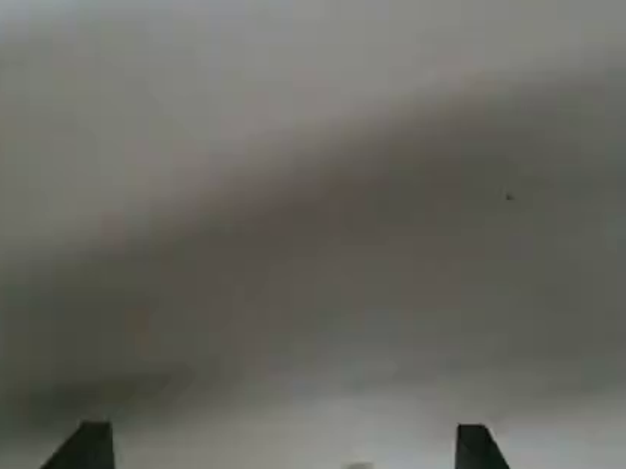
> What's the range from the camera to the surface at column 593, row 33, in metres? Leave out the unit.
0.302
> How far into the scene is the surface at column 116, row 256, counting from the camera, in metres? Leave out the unit.
0.385
> Seen from the camera, which is farther off, the surface at column 596, row 435 or the surface at column 622, row 122?
surface at column 596, row 435
